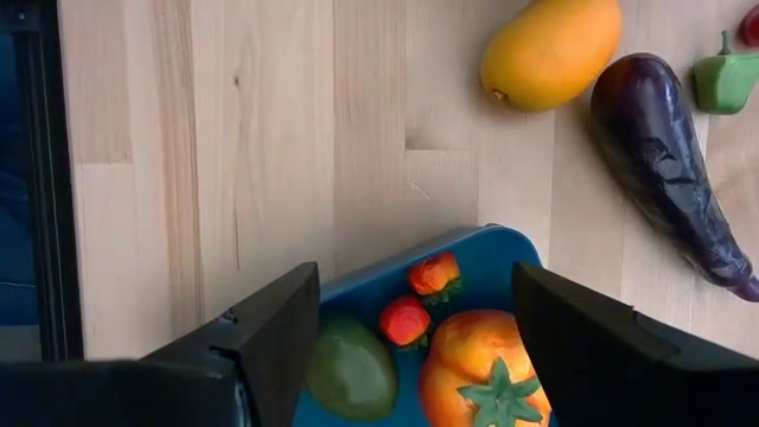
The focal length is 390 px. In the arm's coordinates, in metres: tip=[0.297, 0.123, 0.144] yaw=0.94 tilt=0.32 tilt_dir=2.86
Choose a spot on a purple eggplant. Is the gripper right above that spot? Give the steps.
Purple eggplant: at (670, 166)
Spot straight below the gripper: (417, 230)
Gap right in the image ≈ 0.135 m
Gap up in the image ≈ 0.039 m
Image right, in the arm's axes = (cos(yaw), sin(yaw)) = (cos(0.94), sin(0.94)) = (0.590, 0.808)
Image up, in the arm's axes = (-sin(yaw), cos(yaw)) = (-0.808, 0.590)
Move = gap right * image right + gap up * image up = 0.135 * (0.590, 0.808) + 0.039 * (-0.808, 0.590) = (0.048, 0.132) m
New position = tip + move = (0.297, 0.123) + (0.048, 0.132) = (0.345, 0.255) m
Length of the move = sqrt(0.048^2 + 0.132^2) = 0.140 m
Lined up (within 0.02 m)? 0.140 >= 0.02, so no
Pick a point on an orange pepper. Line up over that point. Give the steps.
Orange pepper: at (486, 368)
Spot straight below the gripper: (417, 230)
Gap right in the image ≈ 0.037 m
Gap up in the image ≈ -0.066 m
Image right, in the arm's axes = (cos(yaw), sin(yaw)) = (cos(0.94), sin(0.94)) = (0.590, 0.808)
Image up, in the arm's axes = (-sin(yaw), cos(yaw)) = (-0.808, 0.590)
Move = gap right * image right + gap up * image up = 0.037 * (0.590, 0.808) + (-0.066) * (-0.808, 0.590) = (0.075, -0.009) m
New position = tip + move = (0.297, 0.123) + (0.075, -0.009) = (0.372, 0.114) m
Length of the move = sqrt(0.075^2 + (-0.009)^2) = 0.076 m
Lined up before the move (within 0.02 m)? 0.076 >= 0.02, so no
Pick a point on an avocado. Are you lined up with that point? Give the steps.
Avocado: at (350, 370)
Spot straight below the gripper: (417, 230)
Gap right in the image ≈ -0.036 m
Gap up in the image ≈ -0.076 m
Image right, in the arm's axes = (cos(yaw), sin(yaw)) = (cos(0.94), sin(0.94)) = (0.590, 0.808)
Image up, in the arm's axes = (-sin(yaw), cos(yaw)) = (-0.808, 0.590)
Move = gap right * image right + gap up * image up = -0.036 * (0.590, 0.808) + (-0.076) * (-0.808, 0.590) = (0.040, -0.074) m
New position = tip + move = (0.297, 0.123) + (0.040, -0.074) = (0.337, 0.049) m
Length of the move = sqrt(0.040^2 + (-0.074)^2) = 0.084 m
Lined up (within 0.02 m)? 0.084 >= 0.02, so no
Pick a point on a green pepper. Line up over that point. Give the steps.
Green pepper: at (725, 77)
Spot straight below the gripper: (417, 230)
Gap right in the image ≈ 0.171 m
Gap up in the image ≈ 0.090 m
Image right, in the arm's axes = (cos(yaw), sin(yaw)) = (cos(0.94), sin(0.94)) = (0.590, 0.808)
Image up, in the arm's axes = (-sin(yaw), cos(yaw)) = (-0.808, 0.590)
Move = gap right * image right + gap up * image up = 0.171 * (0.590, 0.808) + 0.090 * (-0.808, 0.590) = (0.028, 0.191) m
New position = tip + move = (0.297, 0.123) + (0.028, 0.191) = (0.325, 0.314) m
Length of the move = sqrt(0.028^2 + 0.191^2) = 0.193 m
Lined up before the move (within 0.02 m)? 0.193 >= 0.02, so no
